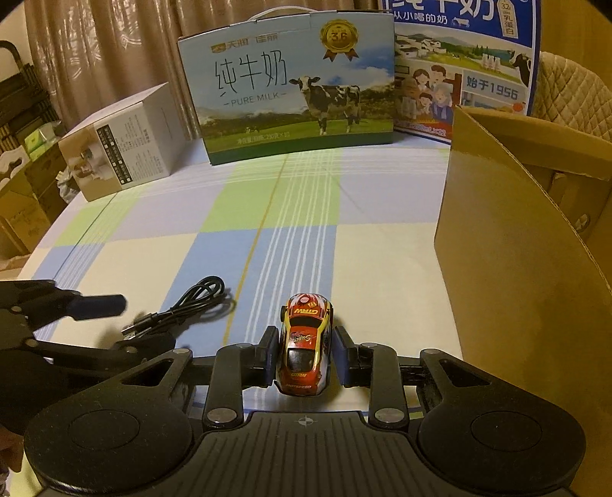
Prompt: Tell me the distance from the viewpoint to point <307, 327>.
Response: 5.7 inches

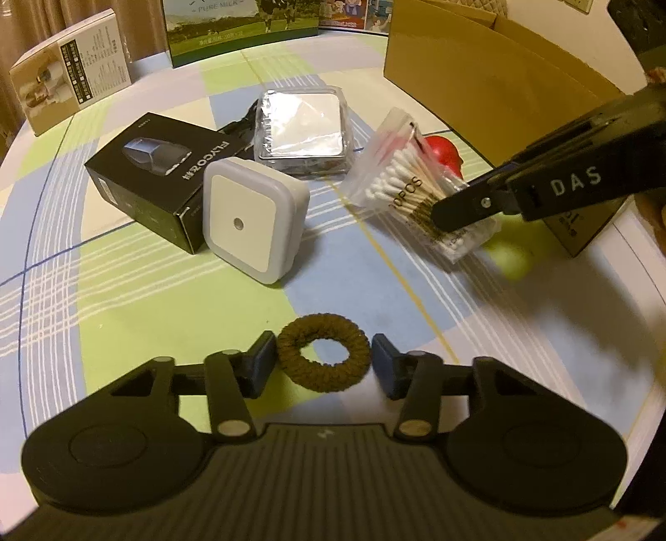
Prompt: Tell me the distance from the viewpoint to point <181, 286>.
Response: 7.4 inches

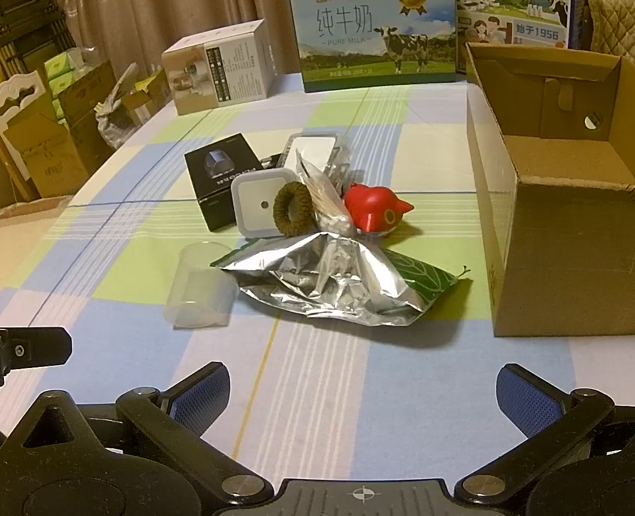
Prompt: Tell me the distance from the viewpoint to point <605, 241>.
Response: 7.8 inches

